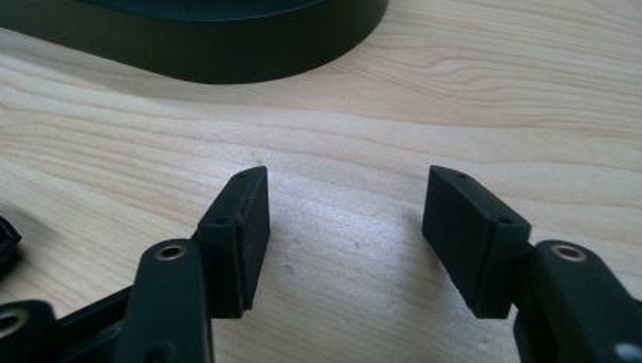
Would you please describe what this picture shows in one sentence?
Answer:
Two black gripper fingers are held apart over a light surface with a wood-grain pattern, with part of a dark, rounded, tray-like object at the top left and a small piece of something black at the left edge.
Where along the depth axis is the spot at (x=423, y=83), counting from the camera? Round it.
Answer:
Around 14 cm.
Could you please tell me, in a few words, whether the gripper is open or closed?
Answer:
The gripper is open.
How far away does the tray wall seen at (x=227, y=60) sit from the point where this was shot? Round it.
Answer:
Looks like 13 cm.
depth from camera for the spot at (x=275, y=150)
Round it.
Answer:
The depth is 12 cm.
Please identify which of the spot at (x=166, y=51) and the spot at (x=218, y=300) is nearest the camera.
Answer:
The spot at (x=218, y=300).
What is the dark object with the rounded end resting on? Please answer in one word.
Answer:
Table
